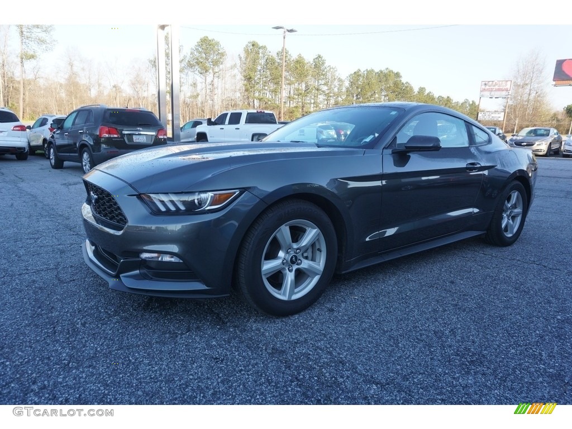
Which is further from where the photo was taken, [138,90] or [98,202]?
[138,90]

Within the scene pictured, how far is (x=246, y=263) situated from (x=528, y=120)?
63013mm

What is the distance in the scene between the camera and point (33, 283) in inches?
117

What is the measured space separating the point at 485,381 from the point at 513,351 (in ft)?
1.36

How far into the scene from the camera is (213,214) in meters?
2.18

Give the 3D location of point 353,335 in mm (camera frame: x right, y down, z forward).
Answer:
(409, 739, 2363)

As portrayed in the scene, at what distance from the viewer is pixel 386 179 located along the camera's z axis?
289 cm

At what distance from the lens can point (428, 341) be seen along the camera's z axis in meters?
2.33

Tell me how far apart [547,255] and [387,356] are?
2.84m

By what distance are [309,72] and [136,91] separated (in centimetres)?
2602

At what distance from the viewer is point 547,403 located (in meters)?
1.83

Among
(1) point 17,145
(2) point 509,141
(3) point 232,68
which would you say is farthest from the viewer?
(3) point 232,68

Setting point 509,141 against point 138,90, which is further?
point 138,90

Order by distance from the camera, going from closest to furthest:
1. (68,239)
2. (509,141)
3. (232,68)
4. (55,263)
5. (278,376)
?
1. (278,376)
2. (55,263)
3. (68,239)
4. (509,141)
5. (232,68)

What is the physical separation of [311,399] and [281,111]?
34950 mm

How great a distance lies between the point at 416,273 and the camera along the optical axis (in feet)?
11.1

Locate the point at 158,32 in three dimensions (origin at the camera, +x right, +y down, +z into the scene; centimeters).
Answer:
(-573, -819, 1747)

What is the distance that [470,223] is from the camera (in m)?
3.79

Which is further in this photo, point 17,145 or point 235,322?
point 17,145

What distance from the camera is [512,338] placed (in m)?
2.38

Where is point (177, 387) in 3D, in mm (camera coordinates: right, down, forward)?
(-520, 828, 1862)

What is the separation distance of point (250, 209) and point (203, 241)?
325mm

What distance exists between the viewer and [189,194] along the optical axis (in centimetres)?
217
